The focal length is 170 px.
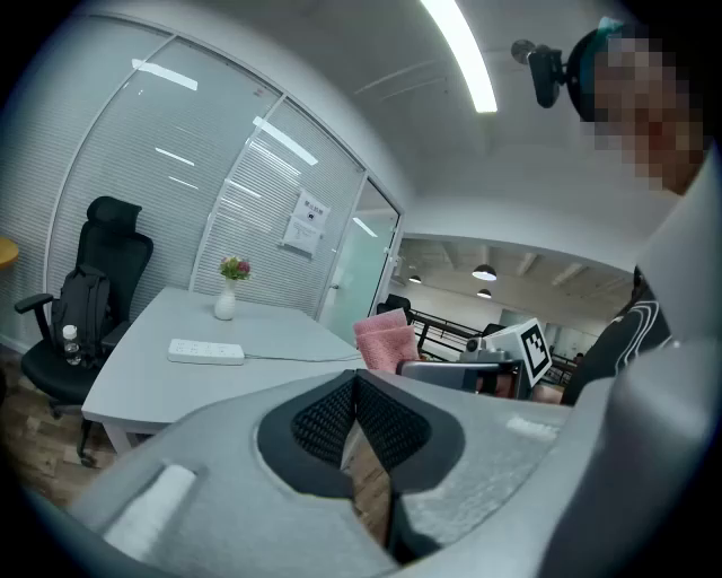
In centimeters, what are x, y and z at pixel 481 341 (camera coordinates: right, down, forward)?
(15.8, 7.1, 18.8)

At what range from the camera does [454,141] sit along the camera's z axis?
6.403 ft

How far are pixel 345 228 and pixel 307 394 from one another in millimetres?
1781

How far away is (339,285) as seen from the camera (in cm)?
188.6

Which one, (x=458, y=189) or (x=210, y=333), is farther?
(x=458, y=189)

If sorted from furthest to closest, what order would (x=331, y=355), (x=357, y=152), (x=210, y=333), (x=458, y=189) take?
(x=458, y=189)
(x=357, y=152)
(x=331, y=355)
(x=210, y=333)

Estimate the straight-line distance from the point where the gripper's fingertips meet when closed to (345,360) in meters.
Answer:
0.72

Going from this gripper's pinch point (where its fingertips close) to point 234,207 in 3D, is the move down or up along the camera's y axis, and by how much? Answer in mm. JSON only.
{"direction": "up", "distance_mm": 601}

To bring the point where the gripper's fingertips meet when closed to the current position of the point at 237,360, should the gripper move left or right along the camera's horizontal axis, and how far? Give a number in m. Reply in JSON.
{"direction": "left", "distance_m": 0.385}

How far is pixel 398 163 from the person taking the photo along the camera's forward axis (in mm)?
2149

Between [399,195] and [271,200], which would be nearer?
[271,200]

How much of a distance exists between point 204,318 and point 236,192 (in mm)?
870

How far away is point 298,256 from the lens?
1415mm

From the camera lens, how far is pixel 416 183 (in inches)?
102.62

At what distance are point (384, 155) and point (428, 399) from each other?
2574 mm

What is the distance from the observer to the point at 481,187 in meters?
2.00

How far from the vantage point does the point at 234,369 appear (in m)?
0.41

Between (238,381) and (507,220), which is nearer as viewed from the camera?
(238,381)

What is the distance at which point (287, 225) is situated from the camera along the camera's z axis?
127.6 cm

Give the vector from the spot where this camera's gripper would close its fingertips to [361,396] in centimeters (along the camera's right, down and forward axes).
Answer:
(-0.6, 1.4, -1.6)

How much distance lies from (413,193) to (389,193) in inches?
28.49

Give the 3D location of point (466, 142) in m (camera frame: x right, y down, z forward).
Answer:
(1.638, -2.197, 1.873)

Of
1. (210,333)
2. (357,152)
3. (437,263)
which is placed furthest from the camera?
(437,263)

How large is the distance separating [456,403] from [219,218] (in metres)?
1.38

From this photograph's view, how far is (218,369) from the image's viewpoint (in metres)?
0.38

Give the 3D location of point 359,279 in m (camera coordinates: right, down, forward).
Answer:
(0.005, -0.093, 2.140)

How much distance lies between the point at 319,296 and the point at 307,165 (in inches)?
48.12
